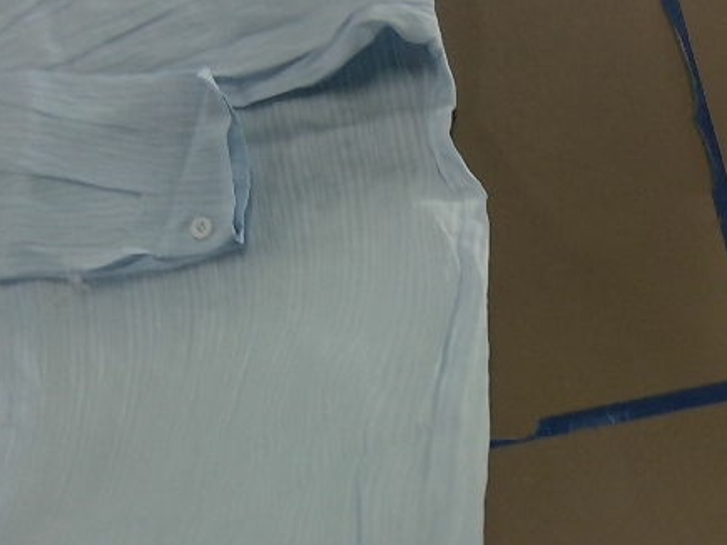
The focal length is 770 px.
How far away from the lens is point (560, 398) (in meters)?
0.40

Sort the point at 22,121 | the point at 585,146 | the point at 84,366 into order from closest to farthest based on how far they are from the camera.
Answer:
1. the point at 84,366
2. the point at 585,146
3. the point at 22,121

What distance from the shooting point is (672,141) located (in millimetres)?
402

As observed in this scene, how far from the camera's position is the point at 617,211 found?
0.40m

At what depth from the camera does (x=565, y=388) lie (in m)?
0.40

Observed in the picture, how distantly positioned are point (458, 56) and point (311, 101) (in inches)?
3.56

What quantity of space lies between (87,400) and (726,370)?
0.31 m

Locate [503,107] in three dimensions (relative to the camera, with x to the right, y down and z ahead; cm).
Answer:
(7.7, -9.1, 42.3)

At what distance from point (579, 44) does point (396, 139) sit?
0.381ft

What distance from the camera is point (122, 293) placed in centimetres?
38.4

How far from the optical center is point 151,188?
39.7 centimetres

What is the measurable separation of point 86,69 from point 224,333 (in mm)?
192

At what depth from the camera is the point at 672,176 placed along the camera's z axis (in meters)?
0.40

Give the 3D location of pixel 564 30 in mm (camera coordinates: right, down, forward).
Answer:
(111, -134, 422)

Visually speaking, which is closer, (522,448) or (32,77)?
(522,448)

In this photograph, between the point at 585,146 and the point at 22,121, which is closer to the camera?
the point at 585,146

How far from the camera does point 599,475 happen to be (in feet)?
1.27

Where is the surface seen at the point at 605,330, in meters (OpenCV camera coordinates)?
(0.126, 0.030, 0.395)

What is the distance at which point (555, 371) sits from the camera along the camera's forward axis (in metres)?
0.40

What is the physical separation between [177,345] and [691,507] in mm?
264

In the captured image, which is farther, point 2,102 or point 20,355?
point 2,102

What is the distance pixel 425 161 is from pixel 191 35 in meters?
0.15

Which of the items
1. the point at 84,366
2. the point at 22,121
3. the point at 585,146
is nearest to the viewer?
the point at 84,366
